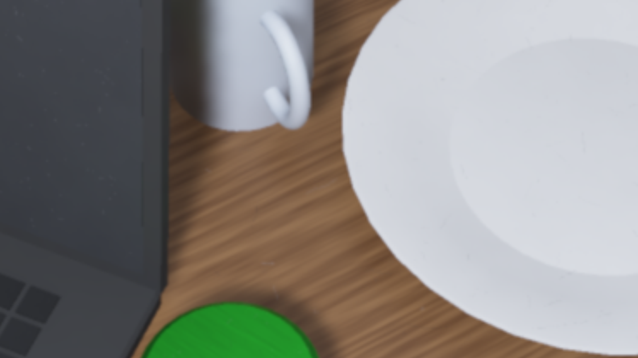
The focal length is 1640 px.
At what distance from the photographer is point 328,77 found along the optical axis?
2.863ft

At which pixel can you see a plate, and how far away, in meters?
(594, 138), 0.844 meters

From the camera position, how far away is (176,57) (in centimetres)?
82.6

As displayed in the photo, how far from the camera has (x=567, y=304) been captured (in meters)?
0.78

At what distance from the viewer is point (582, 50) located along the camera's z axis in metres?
0.88

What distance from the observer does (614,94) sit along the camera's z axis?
861mm

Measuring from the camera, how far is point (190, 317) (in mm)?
746

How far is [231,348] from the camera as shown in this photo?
0.74 meters
